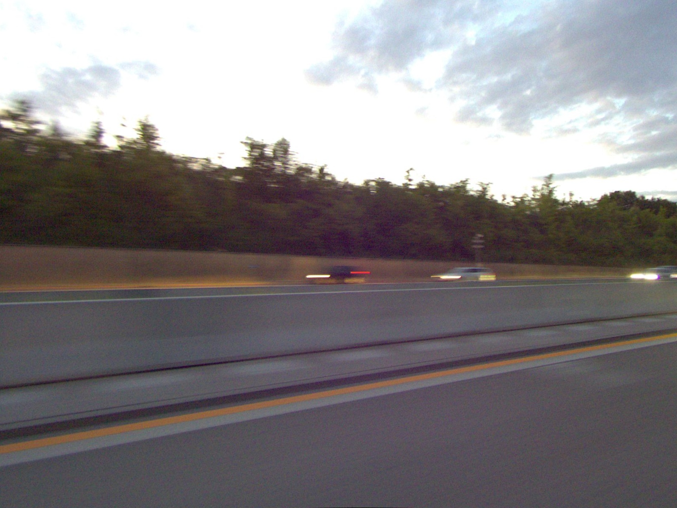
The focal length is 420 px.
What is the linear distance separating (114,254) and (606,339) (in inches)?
1219

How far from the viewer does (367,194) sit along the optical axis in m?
46.7

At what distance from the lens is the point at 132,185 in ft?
116

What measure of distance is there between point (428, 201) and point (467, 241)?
24.9 ft

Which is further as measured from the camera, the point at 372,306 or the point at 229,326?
the point at 372,306

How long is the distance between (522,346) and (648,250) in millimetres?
75084

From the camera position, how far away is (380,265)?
39543mm

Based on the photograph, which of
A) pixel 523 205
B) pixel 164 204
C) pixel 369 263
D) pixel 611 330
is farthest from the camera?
pixel 523 205

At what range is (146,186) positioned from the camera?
35539 mm

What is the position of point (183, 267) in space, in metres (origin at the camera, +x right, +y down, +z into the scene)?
(-11.65, 0.99, 32.23)

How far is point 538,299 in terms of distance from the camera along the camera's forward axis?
8.59 metres

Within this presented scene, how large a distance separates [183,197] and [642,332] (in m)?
33.2

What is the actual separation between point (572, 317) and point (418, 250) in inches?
1386

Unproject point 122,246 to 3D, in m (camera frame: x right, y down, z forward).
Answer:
(-16.13, -0.52, 32.30)

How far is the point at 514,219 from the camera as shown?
194ft

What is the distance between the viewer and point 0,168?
104 ft

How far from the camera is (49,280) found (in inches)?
1129

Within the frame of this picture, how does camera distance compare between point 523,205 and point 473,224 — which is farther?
point 523,205

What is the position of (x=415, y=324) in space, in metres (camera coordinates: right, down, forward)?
(1.31, 1.14, 6.99)

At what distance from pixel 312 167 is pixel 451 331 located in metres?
38.7

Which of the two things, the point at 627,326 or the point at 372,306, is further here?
the point at 627,326

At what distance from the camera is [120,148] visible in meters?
39.0

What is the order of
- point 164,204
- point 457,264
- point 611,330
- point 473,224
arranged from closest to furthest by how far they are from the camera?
point 611,330 < point 164,204 < point 457,264 < point 473,224
